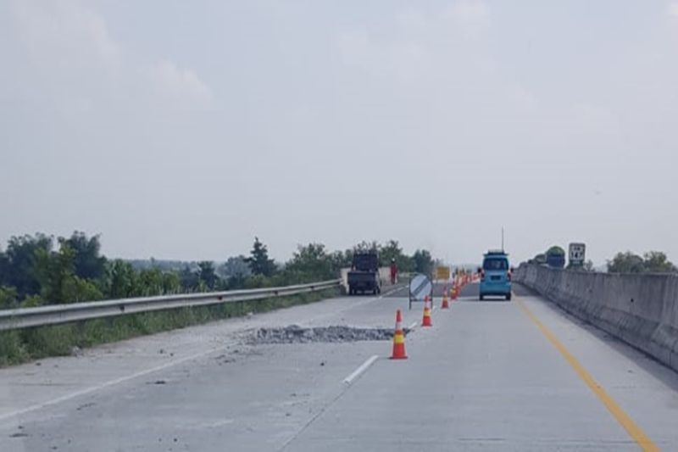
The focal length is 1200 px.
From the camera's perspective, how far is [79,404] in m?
15.8

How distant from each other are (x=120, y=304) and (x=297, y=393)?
1159 cm

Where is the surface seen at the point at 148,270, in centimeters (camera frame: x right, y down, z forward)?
(-607, 143, 3831)

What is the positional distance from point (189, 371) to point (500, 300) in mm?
37156

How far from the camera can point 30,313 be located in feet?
73.2

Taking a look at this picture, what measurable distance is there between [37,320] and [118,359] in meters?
1.68

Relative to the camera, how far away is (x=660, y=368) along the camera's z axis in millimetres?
21438

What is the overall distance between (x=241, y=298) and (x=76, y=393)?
24893mm

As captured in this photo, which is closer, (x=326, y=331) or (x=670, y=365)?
(x=670, y=365)

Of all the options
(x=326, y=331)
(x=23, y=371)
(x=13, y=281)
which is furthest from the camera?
(x=13, y=281)

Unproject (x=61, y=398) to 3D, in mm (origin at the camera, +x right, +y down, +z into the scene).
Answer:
(-3787, 2359, 16391)

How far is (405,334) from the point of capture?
1189 inches

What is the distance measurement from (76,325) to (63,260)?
7784 millimetres

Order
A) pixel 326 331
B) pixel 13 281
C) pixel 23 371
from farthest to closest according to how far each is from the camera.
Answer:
pixel 13 281 → pixel 326 331 → pixel 23 371

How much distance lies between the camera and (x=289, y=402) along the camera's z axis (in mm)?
16172

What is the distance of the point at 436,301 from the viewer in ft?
179

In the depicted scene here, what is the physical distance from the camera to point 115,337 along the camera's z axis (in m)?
27.7

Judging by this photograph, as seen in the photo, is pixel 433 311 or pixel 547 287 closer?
pixel 433 311

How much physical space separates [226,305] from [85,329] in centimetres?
1460

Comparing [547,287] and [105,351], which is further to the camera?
[547,287]

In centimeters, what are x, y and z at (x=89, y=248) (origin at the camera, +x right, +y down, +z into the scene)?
(-1121, 99, 5394)

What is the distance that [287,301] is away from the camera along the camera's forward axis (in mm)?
51281

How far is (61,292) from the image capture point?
32.2 meters
